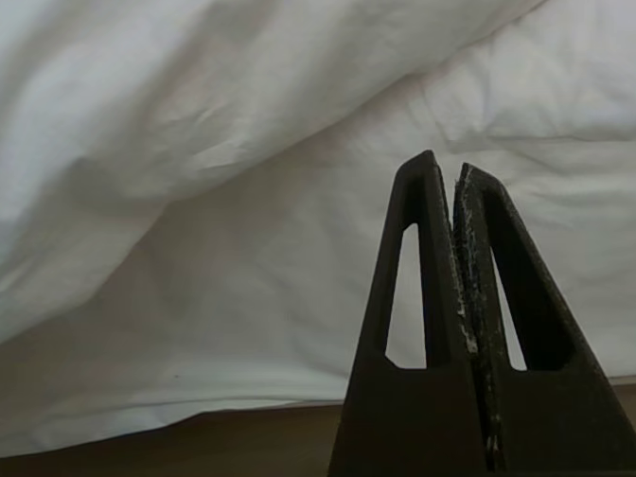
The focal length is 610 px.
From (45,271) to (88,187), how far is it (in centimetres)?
3.7

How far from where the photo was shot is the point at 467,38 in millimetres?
322

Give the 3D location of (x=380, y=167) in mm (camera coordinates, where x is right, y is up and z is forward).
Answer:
(37, 41, 358)

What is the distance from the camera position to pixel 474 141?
0.350 m

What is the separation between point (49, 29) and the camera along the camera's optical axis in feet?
0.788

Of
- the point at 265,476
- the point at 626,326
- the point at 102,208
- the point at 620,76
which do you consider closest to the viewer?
the point at 102,208

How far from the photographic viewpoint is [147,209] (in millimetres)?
292

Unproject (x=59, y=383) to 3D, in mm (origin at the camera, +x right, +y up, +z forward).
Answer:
(-181, -103, 472)

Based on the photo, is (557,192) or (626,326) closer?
(557,192)

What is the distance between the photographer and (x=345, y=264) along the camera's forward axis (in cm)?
40.4

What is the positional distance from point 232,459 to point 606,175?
0.509 metres

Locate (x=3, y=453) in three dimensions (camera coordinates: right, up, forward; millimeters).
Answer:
(-227, -157, 494)

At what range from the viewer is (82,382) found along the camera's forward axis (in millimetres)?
476

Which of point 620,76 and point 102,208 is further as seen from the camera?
point 620,76

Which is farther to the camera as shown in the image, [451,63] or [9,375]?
[9,375]

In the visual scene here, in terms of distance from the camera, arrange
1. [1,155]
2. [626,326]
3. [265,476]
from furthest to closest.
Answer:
[265,476], [626,326], [1,155]

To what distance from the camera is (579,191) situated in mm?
364

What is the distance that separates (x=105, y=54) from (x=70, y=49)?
1.2 centimetres

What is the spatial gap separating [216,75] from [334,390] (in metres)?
0.285

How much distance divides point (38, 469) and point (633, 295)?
0.673 metres

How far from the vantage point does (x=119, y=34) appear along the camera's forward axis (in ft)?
0.816

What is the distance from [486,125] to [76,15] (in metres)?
0.215

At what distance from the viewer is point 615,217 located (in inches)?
14.59
